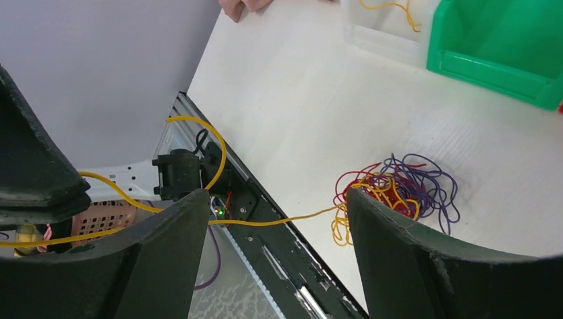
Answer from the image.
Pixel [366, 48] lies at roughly 40 cm from the camera.
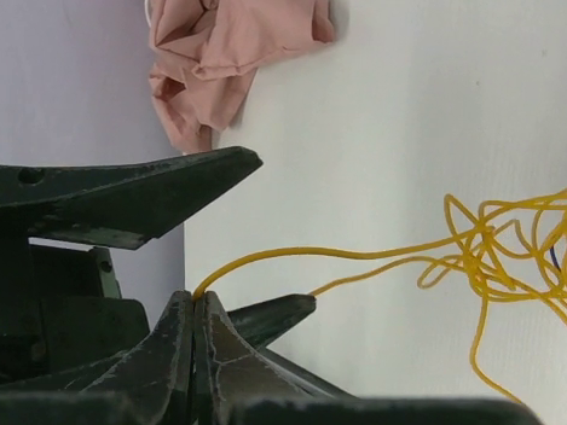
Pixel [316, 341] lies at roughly 52 cm from the camera.
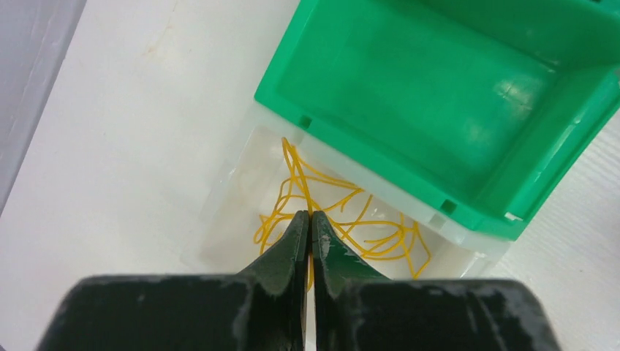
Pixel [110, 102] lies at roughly 31 cm from the camera.
